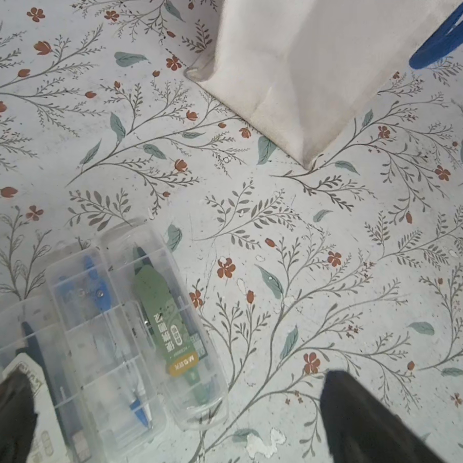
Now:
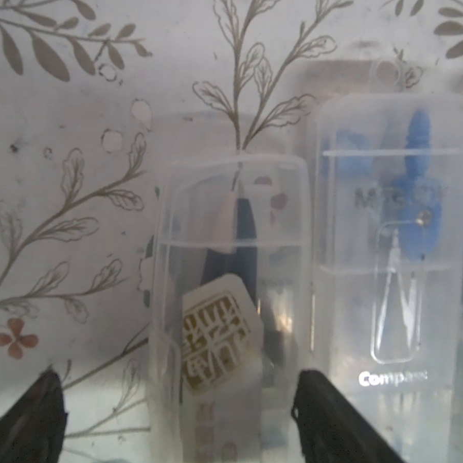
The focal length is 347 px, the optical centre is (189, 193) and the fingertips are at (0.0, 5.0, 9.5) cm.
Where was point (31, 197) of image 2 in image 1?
out of view
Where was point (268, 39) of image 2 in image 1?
[21, 257]
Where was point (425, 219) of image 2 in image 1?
[102, 293]
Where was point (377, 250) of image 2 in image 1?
[87, 313]
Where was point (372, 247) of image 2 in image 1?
[84, 313]
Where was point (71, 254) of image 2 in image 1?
out of view
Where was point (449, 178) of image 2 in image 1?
[109, 273]
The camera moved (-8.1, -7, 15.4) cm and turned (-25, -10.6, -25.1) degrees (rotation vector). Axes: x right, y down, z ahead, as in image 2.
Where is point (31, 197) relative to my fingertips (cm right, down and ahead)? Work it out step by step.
In image 1: out of view, so can't triangulate
Depth ≈ 10.2 cm
Right of the camera = (x − centre x) × depth ÷ focal length = (31 − 189) × 10.2 ÷ 347 = -4.6 cm
Down from the camera = (y − centre y) × depth ÷ focal length = (197 − 193) × 10.2 ÷ 347 = 0.1 cm
Offset = (right, down, depth) − fingertips = (-4.6, 0.1, 10.2) − (0.0, 5.0, 9.5) = (-4.6, -4.9, 0.7) cm
If I closed now, would that point be between the fingertips? no
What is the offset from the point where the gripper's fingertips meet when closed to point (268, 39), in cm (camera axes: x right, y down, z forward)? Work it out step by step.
In image 1: (21, 257)
Lens distortion: small
Without the rotation = (21, 257) rotated by (25, 10.6, 25.1) degrees = (109, 44)
Parallax in x = 109 − 268 = -159 px
Pixels from centre = 109 − 189 = -80 px
Depth = (focal length × move right − pixels from centre × move ahead) ÷ parallax = (347 × (-8.1) − (-80) × 15.4) ÷ (-159) = (-2810.7 − (-1232)) ÷ (-159) = -1578.7 ÷ (-159) = 9.9 cm
Right of the camera ≈ 2.3 cm
Down from the camera ≈ -4.1 cm
Offset = (right, down, depth) − fingertips = (2.3, -4.1, 9.9) − (0.0, 5.0, 9.5) = (2.3, -9.1, 0.4) cm
If I closed now, would that point be between the fingertips? no
